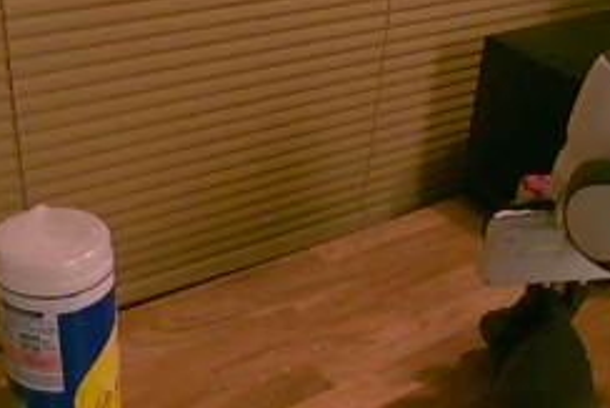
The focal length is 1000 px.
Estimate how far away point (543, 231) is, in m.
0.952
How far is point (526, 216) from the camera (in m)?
0.953
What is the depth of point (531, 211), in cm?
94.7
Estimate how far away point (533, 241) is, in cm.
95.7
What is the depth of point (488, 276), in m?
0.979
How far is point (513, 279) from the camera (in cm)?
98.9
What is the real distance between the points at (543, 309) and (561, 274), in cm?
5.7
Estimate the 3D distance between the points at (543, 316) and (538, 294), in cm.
3.4
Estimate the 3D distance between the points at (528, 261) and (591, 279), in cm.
9.0
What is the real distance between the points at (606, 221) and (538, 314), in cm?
27.8
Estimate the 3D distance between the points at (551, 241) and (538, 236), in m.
0.017
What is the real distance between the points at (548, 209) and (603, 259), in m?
0.160
